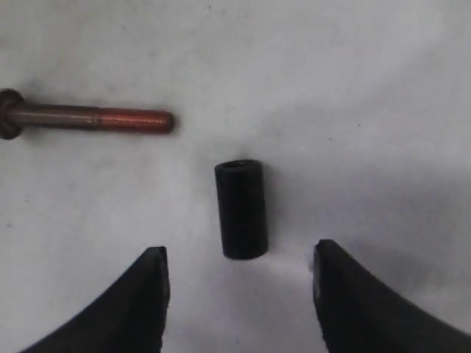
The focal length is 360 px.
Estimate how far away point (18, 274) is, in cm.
16.4
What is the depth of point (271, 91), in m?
0.134
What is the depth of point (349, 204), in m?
0.136
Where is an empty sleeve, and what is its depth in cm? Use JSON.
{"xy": [241, 209], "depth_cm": 12.6}
